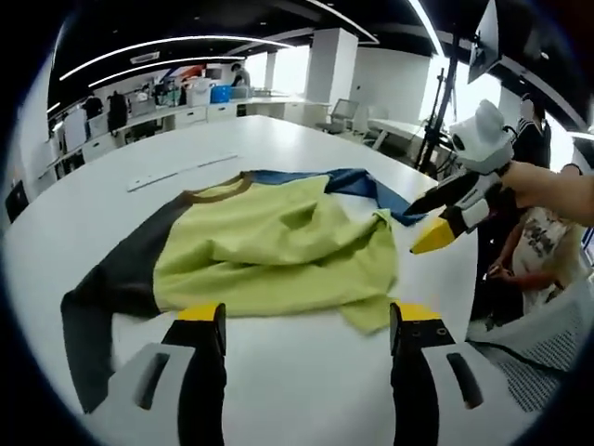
the surface at column 247, row 287 camera distance ... 178 mm
the surface at column 259, row 179 depth estimate ... 354 mm
the surface at column 198, row 207 or the surface at column 299, row 59 in front ... the surface at column 198, row 207
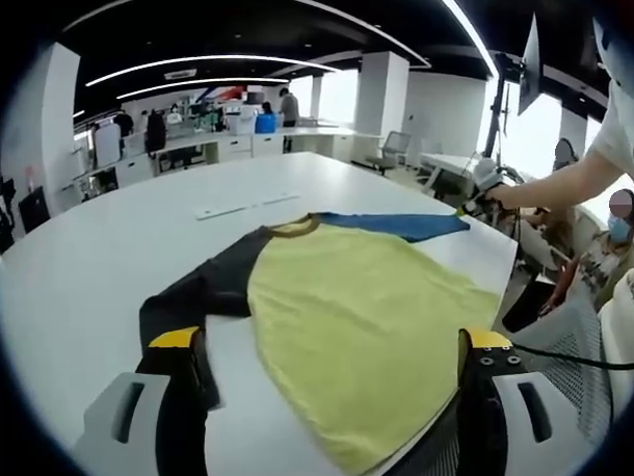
the surface at column 278, row 206 camera distance ... 565 mm
the surface at column 481, row 109 depth estimate ... 3118 mm
the surface at column 353, row 158 or the surface at column 350, row 342 in front ... the surface at column 350, row 342
